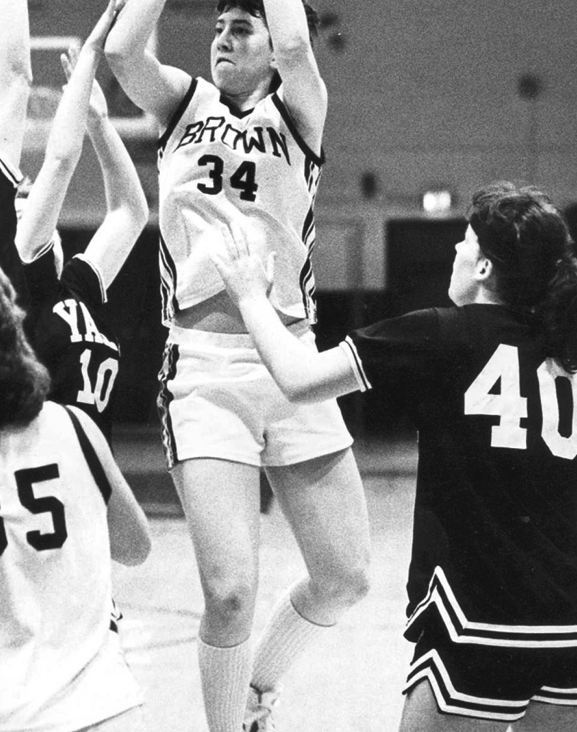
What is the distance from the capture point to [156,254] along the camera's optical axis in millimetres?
23811

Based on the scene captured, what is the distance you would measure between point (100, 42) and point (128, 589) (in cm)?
970

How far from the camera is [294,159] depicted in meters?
7.40

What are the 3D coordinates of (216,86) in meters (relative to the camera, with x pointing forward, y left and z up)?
(7.68, 0.19, 0.72)

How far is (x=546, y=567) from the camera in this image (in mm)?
5539

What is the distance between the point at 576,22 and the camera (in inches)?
1110

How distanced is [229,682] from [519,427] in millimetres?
1876

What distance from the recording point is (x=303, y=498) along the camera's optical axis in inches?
291

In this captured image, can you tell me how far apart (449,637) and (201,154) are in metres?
2.15

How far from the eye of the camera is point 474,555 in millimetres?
5572

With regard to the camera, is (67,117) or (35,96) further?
(35,96)

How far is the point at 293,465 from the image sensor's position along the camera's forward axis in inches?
291

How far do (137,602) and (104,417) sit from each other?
8.98 m

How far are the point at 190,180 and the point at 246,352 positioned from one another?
0.45 meters

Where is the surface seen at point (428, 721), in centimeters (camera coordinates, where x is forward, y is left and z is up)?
(549, -26, -65)

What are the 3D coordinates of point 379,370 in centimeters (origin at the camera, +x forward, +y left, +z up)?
(556, -17, -1)

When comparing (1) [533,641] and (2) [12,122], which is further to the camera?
(2) [12,122]

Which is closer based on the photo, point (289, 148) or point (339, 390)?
point (339, 390)

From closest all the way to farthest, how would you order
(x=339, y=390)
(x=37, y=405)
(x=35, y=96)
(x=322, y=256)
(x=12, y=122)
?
1. (x=37, y=405)
2. (x=339, y=390)
3. (x=12, y=122)
4. (x=35, y=96)
5. (x=322, y=256)

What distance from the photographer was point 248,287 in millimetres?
5855

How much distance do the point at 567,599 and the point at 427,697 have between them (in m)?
0.31

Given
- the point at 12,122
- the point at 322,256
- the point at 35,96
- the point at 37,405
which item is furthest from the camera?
the point at 322,256

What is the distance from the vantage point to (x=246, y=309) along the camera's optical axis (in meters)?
5.80
